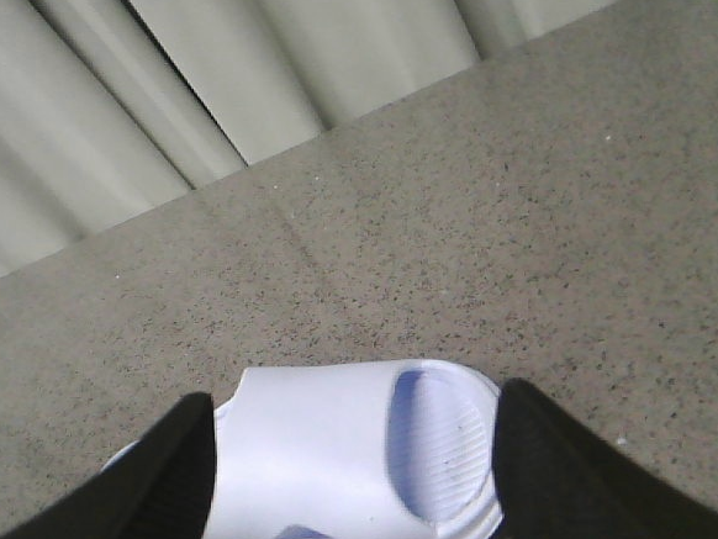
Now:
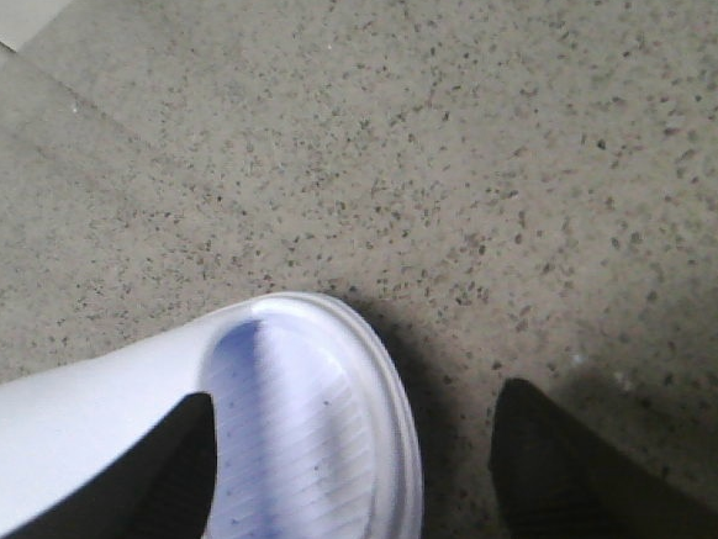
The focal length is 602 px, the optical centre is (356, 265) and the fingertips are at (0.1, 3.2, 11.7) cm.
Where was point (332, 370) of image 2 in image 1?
[467, 408]
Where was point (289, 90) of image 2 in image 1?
[459, 243]
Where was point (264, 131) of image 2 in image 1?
[436, 264]
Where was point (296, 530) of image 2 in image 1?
[429, 493]
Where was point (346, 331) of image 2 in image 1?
[484, 386]
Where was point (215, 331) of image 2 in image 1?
[398, 369]
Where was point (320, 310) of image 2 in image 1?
[468, 373]
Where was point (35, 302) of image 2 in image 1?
[239, 335]
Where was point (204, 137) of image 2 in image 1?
[390, 258]
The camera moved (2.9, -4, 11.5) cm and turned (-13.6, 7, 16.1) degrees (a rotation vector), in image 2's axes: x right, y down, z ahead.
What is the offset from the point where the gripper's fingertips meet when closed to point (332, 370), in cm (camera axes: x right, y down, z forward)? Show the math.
In image 1: (467, 408)
Lens distortion: small
Corrected for the turn = (467, 408) rotated by (13.6, -7, -16.1) degrees = (405, 238)
Parallax in y = 238 - 370 = -132 px
Pixels from centre = 238 - 265 = -27 px
Depth = (focal length * move down - pixels from centre * move ahead) / parallax = (602 * (-4) - (-27) * 11.5) / (-132) = (-2408 - (-310.5)) / (-132) = -2097.5 / (-132) = 15.9 cm
Right of the camera = (x - centre x) * depth / focal length = (332 - 356) * 15.9 / 602 = -0.6 cm
Down from the camera = (y - centre y) * depth / focal length = (370 - 265) * 15.9 / 602 = 2.8 cm
From the fingertips = (right, down, depth) - fingertips = (-0.6, 2.8, 15.9) - (0.1, 3.2, 11.7) = (-0.7, -0.4, 4.2) cm
Between the fingers? no
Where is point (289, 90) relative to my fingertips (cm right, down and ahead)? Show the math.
In image 1: (459, 243)
Lens distortion: small
Corrected for the turn = (459, 243) rotated by (13.6, -7, -16.1) degrees = (357, 80)
Parallax in x = 357 - 289 = 68 px
Pixels from centre = 357 - 356 = 1 px
Depth = (focal length * move right - pixels from centre * move ahead) / parallax = (602 * 2.9 - 1 * 11.5) / 68 = (1745.8 - 11.5) / 68 = 1734.3 / 68 = 25.5 cm
Right of the camera = (x - centre x) * depth / focal length = (289 - 356) * 25.5 / 602 = -2.8 cm
Down from the camera = (y - centre y) * depth / focal length = (90 - 265) * 25.5 / 602 = -7.4 cm
From the fingertips = (right, down, depth) - fingertips = (-2.8, -7.4, 25.5) - (0.1, 3.2, 11.7) = (-2.9, -10.6, 13.8) cm
Between the fingers? no
